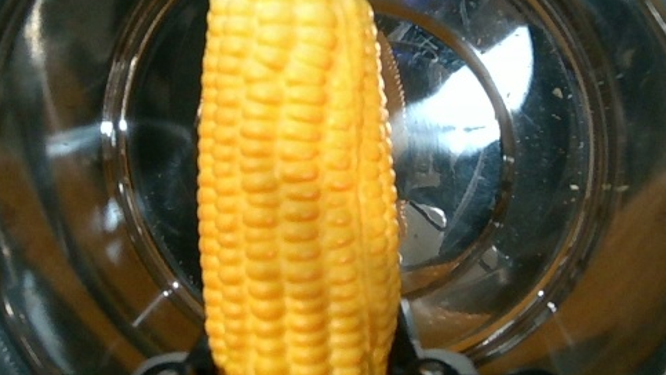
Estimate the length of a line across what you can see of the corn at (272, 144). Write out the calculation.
True span ≈ 4.0 cm
Edges: (197, 146), (389, 141)
Span in the image = sqrt((389 - 197)^2 + (146 - 141)^2) = 192 px
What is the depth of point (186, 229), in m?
0.218
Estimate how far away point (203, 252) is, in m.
0.111
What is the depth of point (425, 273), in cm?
22.0
